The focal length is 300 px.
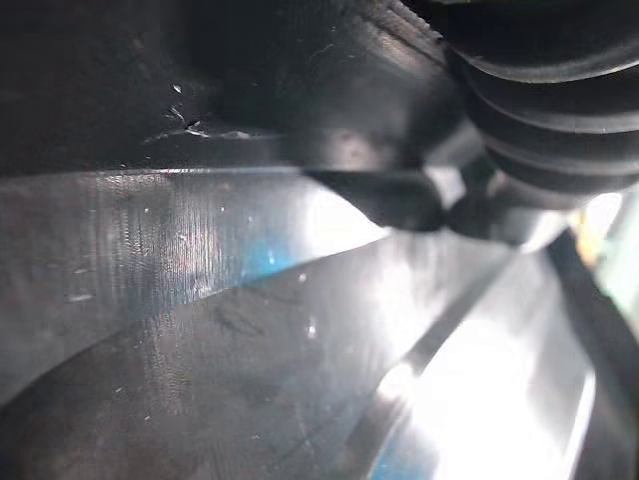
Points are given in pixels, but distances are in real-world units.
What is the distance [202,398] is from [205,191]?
5.2 cm

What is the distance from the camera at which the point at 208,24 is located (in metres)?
0.046

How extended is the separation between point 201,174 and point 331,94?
0.038m

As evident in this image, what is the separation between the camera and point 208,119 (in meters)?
0.064

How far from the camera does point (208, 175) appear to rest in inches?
3.10

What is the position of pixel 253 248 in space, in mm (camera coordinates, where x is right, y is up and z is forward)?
(-22, 0, 88)

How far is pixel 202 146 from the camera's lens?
7.4 cm

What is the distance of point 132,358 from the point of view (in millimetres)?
67

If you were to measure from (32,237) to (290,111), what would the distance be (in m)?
0.056

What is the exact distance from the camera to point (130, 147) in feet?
0.204

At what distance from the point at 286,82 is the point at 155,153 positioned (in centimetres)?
3.3

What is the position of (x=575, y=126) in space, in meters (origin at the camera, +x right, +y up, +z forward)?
(0.044, 0.022, 0.054)

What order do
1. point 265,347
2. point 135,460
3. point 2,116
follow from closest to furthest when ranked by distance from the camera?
point 2,116 < point 135,460 < point 265,347

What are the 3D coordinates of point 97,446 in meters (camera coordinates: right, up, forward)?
(-0.047, -0.040, 0.061)

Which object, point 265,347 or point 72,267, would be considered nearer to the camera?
point 72,267

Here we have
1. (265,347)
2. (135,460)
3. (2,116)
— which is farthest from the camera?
(265,347)

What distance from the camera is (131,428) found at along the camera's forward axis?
6.5 cm

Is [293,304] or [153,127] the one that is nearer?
[153,127]

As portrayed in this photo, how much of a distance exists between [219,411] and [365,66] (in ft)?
0.291

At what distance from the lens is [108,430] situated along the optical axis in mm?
62

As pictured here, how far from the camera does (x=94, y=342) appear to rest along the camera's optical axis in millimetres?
62

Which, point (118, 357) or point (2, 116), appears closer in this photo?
point (2, 116)

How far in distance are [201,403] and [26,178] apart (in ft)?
0.194
